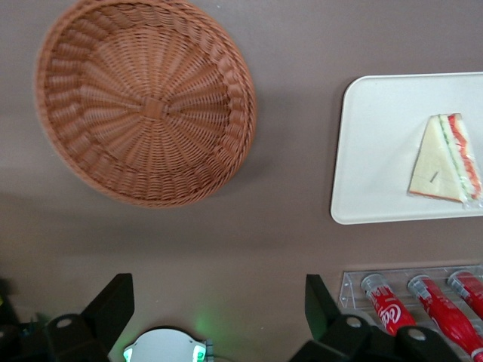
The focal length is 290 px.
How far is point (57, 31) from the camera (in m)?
0.347
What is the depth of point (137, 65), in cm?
40.9
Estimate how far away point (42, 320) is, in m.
0.629
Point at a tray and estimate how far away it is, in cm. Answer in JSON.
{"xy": [388, 109], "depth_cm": 46.9}
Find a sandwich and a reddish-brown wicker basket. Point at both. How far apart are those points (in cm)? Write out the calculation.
Sandwich: at (445, 173), depth ≈ 45.0 cm
Reddish-brown wicker basket: at (145, 84), depth ≈ 42.0 cm
Difference across the image ≈ 47.2 cm
Depth difference = 45.0 − 42.0 = 3.0 cm
Total distance = √(difference across the image² + depth difference²) = √(47.2² + 3.0²) = 47.3 cm
